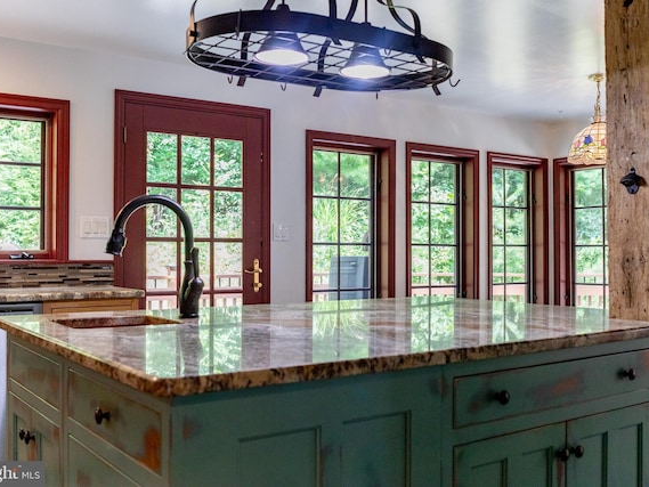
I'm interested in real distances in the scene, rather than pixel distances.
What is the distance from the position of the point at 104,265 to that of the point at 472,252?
3065 millimetres

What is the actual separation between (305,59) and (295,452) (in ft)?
3.78

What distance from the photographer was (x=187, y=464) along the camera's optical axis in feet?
3.79

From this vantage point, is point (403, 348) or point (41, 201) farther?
point (41, 201)

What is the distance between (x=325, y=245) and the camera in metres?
4.88

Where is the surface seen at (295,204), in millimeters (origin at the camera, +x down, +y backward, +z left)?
(-268, -4604, 197)

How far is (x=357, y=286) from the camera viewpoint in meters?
5.07

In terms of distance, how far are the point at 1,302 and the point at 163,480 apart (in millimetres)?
2217

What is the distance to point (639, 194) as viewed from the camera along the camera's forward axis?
229 centimetres

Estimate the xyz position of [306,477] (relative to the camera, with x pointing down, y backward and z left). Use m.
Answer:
(0.46, -1.31, 0.04)

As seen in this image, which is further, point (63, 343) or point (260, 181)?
point (260, 181)

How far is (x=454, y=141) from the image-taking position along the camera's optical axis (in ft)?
17.9

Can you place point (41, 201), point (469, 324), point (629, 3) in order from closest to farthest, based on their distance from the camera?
point (469, 324) → point (629, 3) → point (41, 201)

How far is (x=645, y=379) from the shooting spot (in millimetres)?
2012

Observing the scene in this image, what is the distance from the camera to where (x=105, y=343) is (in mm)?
1532

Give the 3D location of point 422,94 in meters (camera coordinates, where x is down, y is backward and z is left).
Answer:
(-1.12, -4.98, -0.73)

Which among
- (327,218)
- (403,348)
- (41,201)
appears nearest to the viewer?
(403,348)

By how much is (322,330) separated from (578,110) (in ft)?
14.7

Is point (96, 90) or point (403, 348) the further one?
point (96, 90)

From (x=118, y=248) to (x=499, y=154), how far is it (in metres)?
4.45

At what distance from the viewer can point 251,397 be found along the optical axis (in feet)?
4.05

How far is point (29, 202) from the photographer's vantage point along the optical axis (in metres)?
3.81

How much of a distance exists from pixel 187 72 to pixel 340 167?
4.45 ft
